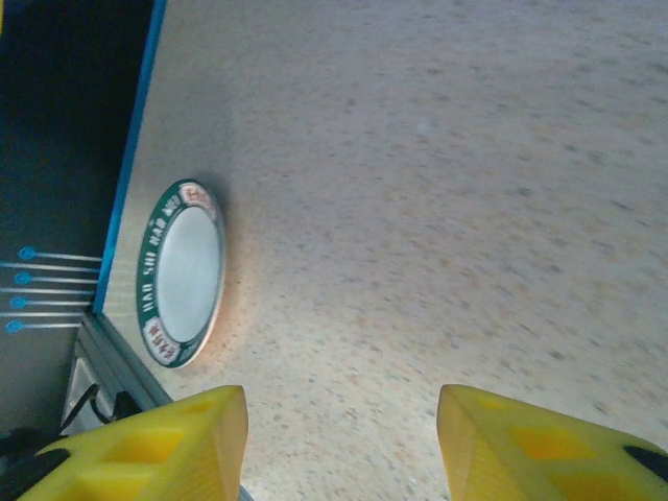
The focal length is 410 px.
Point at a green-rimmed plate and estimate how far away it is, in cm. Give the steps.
Pixel: (184, 273)
Opposite edges: (175, 368), (186, 179)
Size in pixels = sqrt((186 - 175)^2 + (368 - 179)^2) = 189 px
Physical size: about 17.7 cm
Depth = focal length * physical size / size in pixels = 410 * 17.7 / 189 = 38.4 cm
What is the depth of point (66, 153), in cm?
56.8
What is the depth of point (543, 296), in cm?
17.9
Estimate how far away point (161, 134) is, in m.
0.495
